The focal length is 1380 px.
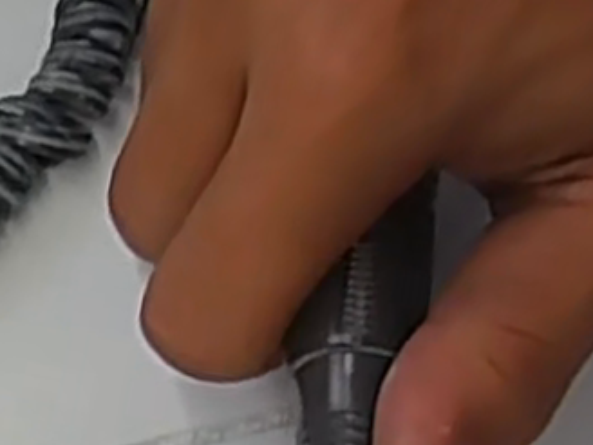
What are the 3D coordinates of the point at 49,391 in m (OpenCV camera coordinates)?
(-0.046, 0.032, 0.256)

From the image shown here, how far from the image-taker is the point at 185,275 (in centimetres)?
21.5

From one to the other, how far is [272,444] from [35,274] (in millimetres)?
56

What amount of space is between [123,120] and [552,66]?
0.104m

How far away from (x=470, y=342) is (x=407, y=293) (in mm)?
30

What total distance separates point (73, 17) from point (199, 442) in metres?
0.086

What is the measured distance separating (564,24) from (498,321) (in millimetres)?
44

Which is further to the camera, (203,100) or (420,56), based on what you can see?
(203,100)

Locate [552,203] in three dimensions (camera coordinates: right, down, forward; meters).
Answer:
(0.039, -0.003, 0.213)

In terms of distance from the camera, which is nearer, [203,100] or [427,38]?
[427,38]

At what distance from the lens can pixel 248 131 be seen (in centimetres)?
20.4

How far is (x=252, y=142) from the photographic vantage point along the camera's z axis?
20.2cm

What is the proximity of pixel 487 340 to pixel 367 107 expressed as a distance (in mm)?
38

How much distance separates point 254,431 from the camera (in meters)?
0.248

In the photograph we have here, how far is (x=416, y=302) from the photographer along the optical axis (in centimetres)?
23.0

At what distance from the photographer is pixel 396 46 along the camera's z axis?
196 mm

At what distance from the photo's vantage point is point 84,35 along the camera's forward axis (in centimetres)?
26.4

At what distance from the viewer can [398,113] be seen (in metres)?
0.198

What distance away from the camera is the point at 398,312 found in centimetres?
22.8

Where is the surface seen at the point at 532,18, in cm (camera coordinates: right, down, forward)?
(3.4, -2.9, 20.1)
